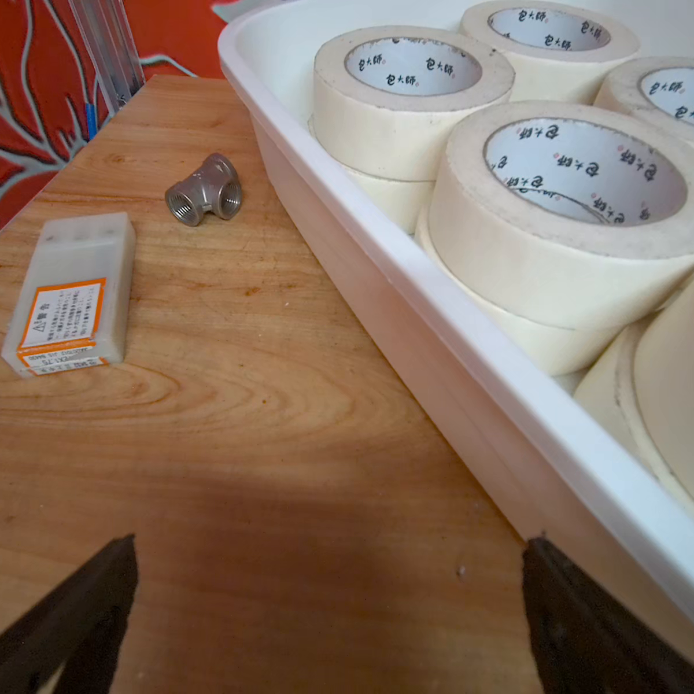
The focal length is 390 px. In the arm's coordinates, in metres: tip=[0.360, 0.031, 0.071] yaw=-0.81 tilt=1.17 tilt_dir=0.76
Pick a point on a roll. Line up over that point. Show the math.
Roll: pixel (399, 80)
Spot straight below the gripper: (322, 596)
Error right in the image ~ 0.052 m
Error up in the image ~ 0.254 m
Image right, in the arm's axes = (cos(yaw), sin(yaw)) = (cos(-0.81), sin(-0.81)) = (0.689, -0.724)
Image up, in the arm's axes = (-sin(yaw), cos(yaw)) = (0.724, 0.689)
Move = error right * image right + error up * image up = 0.052 * (0.689, -0.724) + 0.254 * (0.724, 0.689) = (0.220, 0.137) m
Goal = tip + move = (0.360, 0.031) + (0.220, 0.137) = (0.580, 0.168) m
Distance to move = sqrt(0.220**2 + 0.137**2) = 0.259 m
Lined up to begin with (within 0.02 m)? 0.259 >= 0.02, so no
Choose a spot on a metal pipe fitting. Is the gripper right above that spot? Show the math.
Metal pipe fitting: pixel (207, 191)
Spot straight below the gripper: (322, 596)
Error right in the image ~ -0.071 m
Error up in the image ~ 0.201 m
Image right, in the arm's axes = (cos(yaw), sin(yaw)) = (cos(-0.81), sin(-0.81)) = (0.689, -0.724)
Image up, in the arm's axes = (-sin(yaw), cos(yaw)) = (0.724, 0.689)
Move = error right * image right + error up * image up = -0.071 * (0.689, -0.724) + 0.201 * (0.724, 0.689) = (0.097, 0.190) m
Goal = tip + move = (0.360, 0.031) + (0.097, 0.190) = (0.457, 0.221) m
Distance to move = sqrt(0.097**2 + 0.190**2) = 0.213 m
Lined up (within 0.02 m)? 0.213 >= 0.02, so no
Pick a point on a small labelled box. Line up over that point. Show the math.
Small labelled box: pixel (68, 324)
Spot straight below the gripper: (322, 596)
Error right in the image ~ -0.121 m
Error up in the image ~ 0.103 m
Image right, in the arm's axes = (cos(yaw), sin(yaw)) = (cos(-0.81), sin(-0.81)) = (0.689, -0.724)
Image up, in the arm's axes = (-sin(yaw), cos(yaw)) = (0.724, 0.689)
Move = error right * image right + error up * image up = -0.121 * (0.689, -0.724) + 0.103 * (0.724, 0.689) = (-0.009, 0.159) m
Goal = tip + move = (0.360, 0.031) + (-0.009, 0.159) = (0.351, 0.190) m
Distance to move = sqrt((-0.009)**2 + 0.159**2) = 0.159 m
Lined up to begin with (within 0.02 m)? 0.159 >= 0.02, so no
